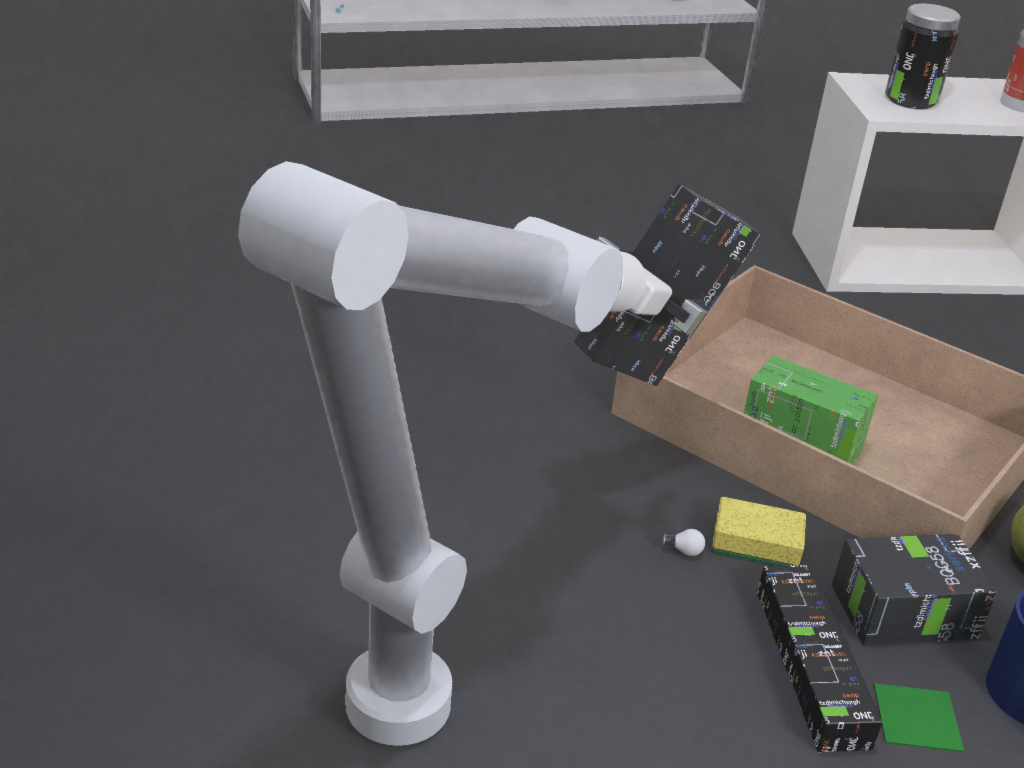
**I want to know how far point 157,705 is from the camera. Answer in cm. A rough figure will do. Format: JSON**
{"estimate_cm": 105}

**Give me the range from the camera to the tile at pixel 918,718. Answer in cm. A rough figure will do. Format: JSON**
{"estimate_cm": 110}

**Guess how far point 331,722 is from the lens. Answer in cm. A rough figure will do. Format: JSON**
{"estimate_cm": 105}

**Can you tell how far the bulb at pixel 686,542 is from the camera in cm? A rough figure will do. Format: JSON**
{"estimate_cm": 124}

**Nearer to camera: point 74,639, or point 906,87? Format: JSON**
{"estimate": "point 74,639"}

